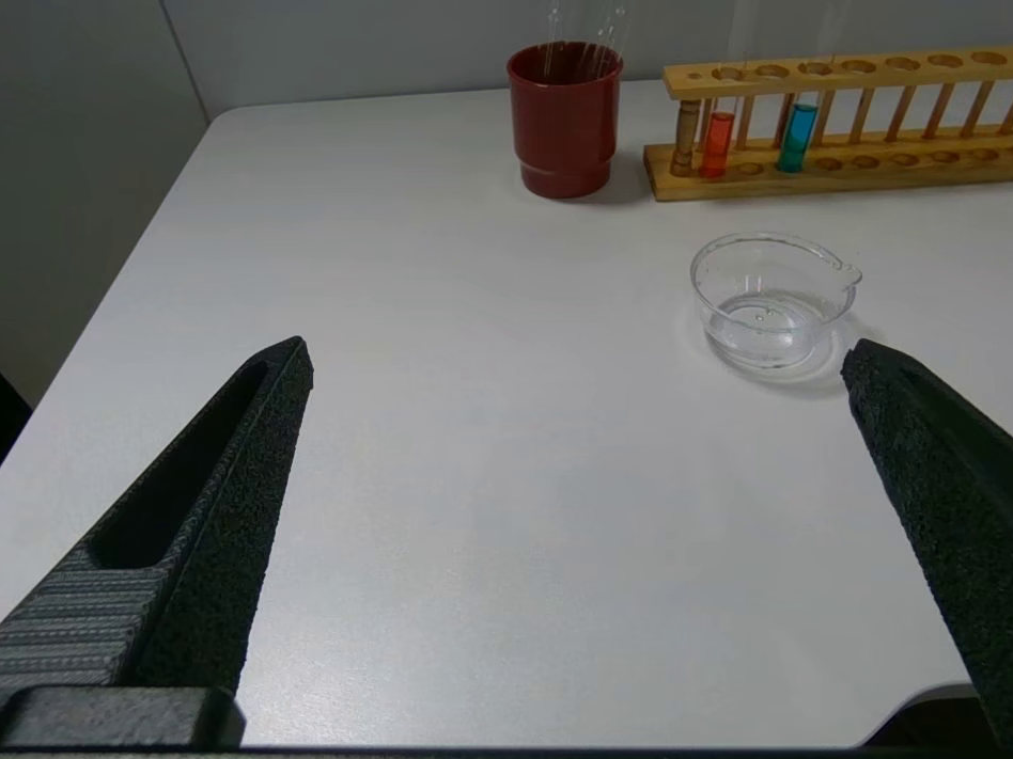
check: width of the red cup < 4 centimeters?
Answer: nope
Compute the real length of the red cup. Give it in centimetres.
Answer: about 11.4 centimeters
